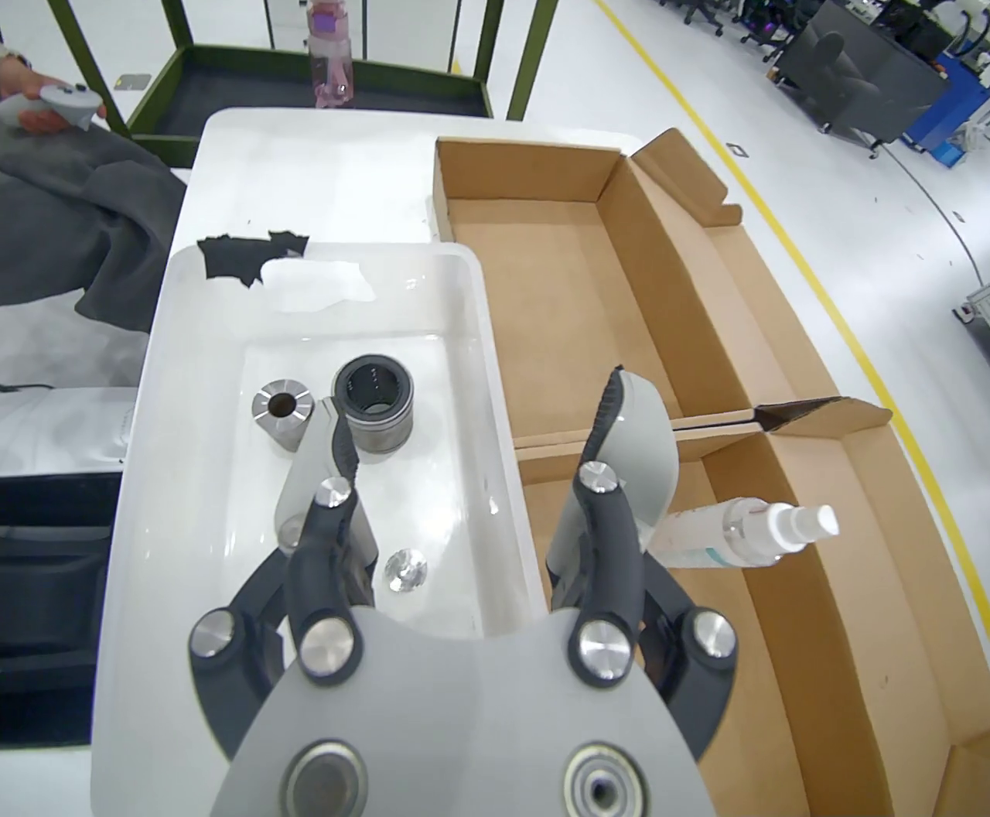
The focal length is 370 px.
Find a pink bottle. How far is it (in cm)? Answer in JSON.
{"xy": [328, 53], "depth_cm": 61.4}
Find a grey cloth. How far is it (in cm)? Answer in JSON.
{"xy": [92, 210], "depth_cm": 40.6}
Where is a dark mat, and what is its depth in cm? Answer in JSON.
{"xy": [255, 92], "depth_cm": 73.0}
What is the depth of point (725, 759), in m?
0.237
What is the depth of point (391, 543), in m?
0.267
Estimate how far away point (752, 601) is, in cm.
28.4
